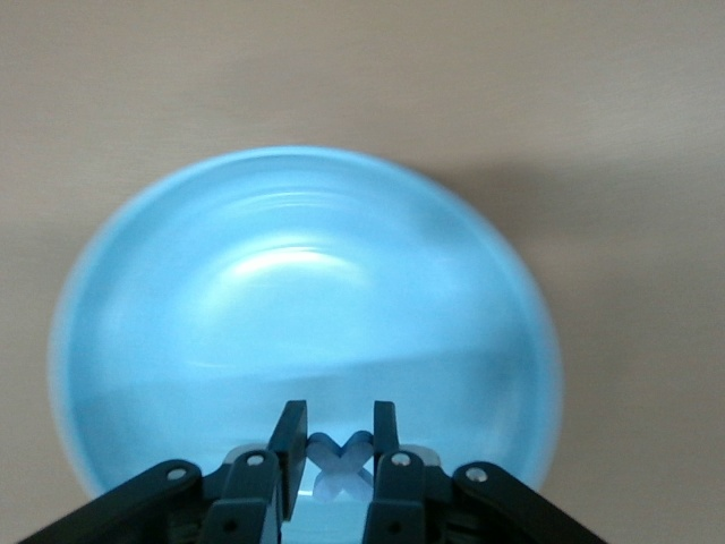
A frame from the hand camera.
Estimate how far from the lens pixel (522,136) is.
approx. 7 inches
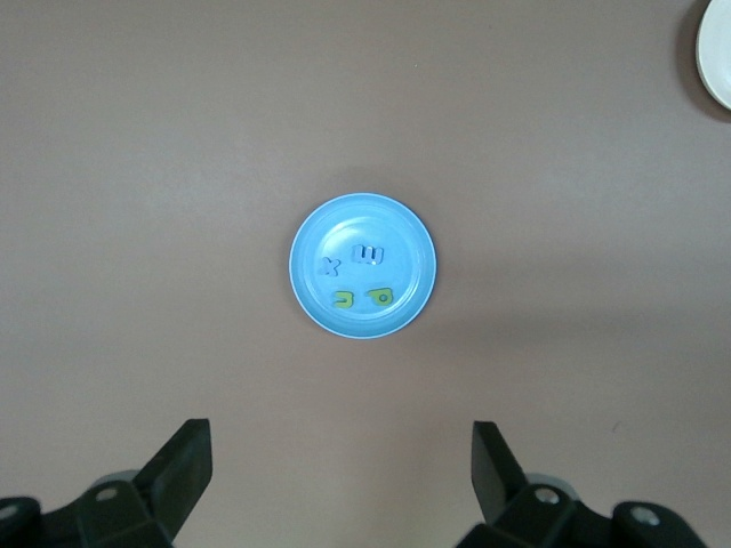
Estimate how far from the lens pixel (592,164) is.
approx. 24 inches
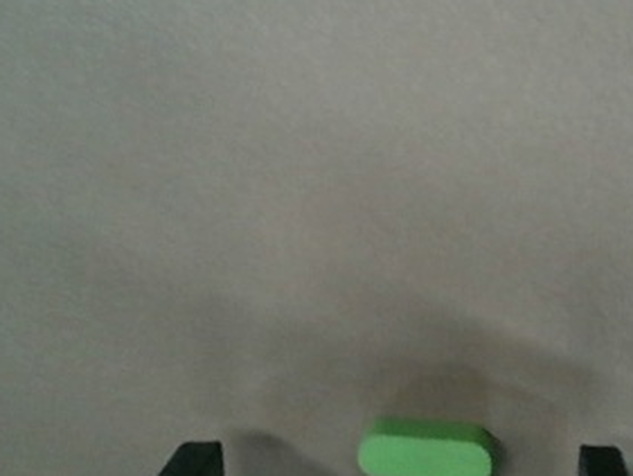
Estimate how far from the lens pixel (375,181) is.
approx. 6 inches
